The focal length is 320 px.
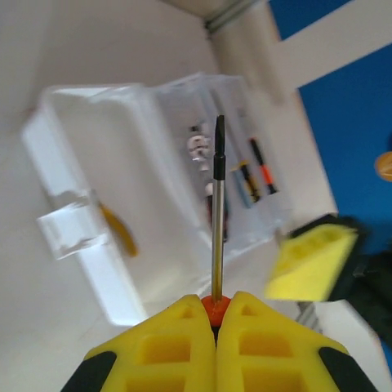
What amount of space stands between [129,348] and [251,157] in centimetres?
42.5

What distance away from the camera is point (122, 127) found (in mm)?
450

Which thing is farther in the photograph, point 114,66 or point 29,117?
point 114,66

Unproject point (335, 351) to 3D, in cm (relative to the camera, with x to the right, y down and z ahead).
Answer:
(2.7, 3.0, 6.1)

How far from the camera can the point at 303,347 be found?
2.46 inches

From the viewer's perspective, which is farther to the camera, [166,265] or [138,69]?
[138,69]

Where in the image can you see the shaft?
[217,212]

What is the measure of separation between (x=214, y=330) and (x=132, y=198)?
0.372 m

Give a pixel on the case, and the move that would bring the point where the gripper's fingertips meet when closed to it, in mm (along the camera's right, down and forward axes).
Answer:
(105,176), offset (-119, -60, 316)

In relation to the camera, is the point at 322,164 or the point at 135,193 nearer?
the point at 135,193

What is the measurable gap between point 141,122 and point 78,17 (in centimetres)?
17.6

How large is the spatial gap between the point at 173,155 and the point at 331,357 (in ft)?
1.234

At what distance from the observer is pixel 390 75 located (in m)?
0.603

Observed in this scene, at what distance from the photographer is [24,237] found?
0.324m

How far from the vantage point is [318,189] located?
72.0 cm

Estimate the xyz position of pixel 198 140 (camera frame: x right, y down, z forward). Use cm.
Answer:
(0.4, -7.5, 43.0)

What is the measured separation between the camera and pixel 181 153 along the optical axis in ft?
1.412

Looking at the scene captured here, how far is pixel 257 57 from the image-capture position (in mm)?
748

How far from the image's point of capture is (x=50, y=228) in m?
0.336
